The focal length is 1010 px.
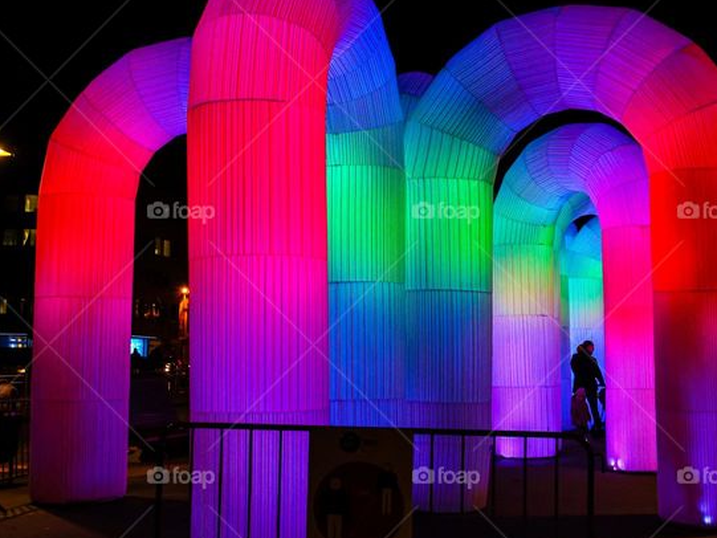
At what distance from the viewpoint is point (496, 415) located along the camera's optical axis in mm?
15065

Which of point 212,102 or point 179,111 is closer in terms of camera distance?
point 212,102

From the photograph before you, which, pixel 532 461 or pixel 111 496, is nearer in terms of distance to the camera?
pixel 111 496

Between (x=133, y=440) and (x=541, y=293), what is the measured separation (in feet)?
22.8

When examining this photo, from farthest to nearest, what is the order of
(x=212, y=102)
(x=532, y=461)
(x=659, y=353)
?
(x=532, y=461)
(x=659, y=353)
(x=212, y=102)

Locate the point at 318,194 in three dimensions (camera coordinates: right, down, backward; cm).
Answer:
(-32, -61, -822)

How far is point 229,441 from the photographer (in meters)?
7.78

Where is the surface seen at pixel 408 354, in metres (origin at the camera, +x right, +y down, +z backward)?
(0.56, 0.94, -11.07)

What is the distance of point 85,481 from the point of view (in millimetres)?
11011

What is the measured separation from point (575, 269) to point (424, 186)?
35.0 feet

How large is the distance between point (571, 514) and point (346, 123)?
15.4ft

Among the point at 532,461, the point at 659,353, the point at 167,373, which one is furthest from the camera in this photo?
the point at 167,373

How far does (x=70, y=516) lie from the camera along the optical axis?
1042 centimetres

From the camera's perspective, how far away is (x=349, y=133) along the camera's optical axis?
35.6 feet

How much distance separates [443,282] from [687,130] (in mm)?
2993

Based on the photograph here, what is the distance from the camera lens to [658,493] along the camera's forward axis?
10695 millimetres

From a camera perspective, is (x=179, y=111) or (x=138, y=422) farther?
(x=138, y=422)

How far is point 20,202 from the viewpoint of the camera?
7944cm

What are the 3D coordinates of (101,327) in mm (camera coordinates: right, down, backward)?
(-2759, 630, -11057)

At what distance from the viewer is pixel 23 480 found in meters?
13.3

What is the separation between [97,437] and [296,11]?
17.5 feet

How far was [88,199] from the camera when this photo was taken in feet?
36.5

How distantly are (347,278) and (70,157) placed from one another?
3.33 m
